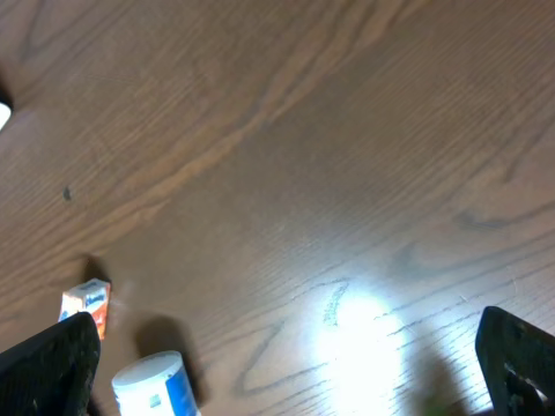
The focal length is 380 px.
The surface at (412, 114) or the surface at (30, 398), farther from camera?
The surface at (412, 114)
What's the distance from my viewpoint to the surface at (523, 359)?
76 millimetres
Now find how far the surface at (245, 221) is from the surface at (412, 114).
197 millimetres
closer one? the surface at (389, 61) / the surface at (245, 221)
The surface at (389, 61)
